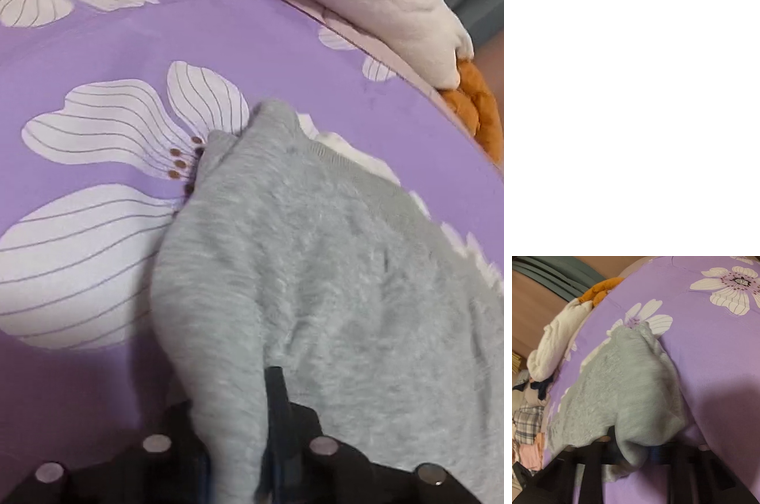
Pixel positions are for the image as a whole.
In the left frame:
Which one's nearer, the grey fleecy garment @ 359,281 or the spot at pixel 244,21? Going with the grey fleecy garment @ 359,281.
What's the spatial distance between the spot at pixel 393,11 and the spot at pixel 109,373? I'd say 543 mm.
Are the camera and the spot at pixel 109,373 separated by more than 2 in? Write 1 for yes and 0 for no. 1
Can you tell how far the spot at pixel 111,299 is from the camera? About 111 mm from the camera.
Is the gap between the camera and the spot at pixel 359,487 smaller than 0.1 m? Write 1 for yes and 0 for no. 1
